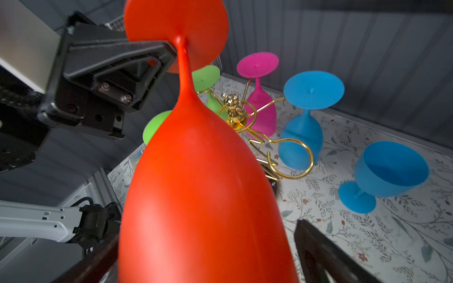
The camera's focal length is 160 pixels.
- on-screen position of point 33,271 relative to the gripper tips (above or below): below
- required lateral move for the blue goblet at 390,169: right
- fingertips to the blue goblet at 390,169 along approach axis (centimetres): 19
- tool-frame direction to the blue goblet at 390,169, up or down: down
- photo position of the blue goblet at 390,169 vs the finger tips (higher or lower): higher
